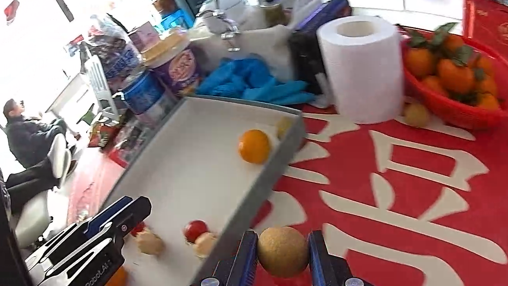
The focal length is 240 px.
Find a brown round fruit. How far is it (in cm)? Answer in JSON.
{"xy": [283, 252], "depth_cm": 10.4}
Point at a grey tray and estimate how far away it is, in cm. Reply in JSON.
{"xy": [281, 159], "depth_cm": 23.4}
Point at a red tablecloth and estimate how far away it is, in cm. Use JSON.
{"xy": [438, 221], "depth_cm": 17.2}
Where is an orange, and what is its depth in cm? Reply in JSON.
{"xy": [254, 146], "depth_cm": 24.4}
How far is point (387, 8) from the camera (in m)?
1.16
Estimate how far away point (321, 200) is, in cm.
21.9
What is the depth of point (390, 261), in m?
0.17
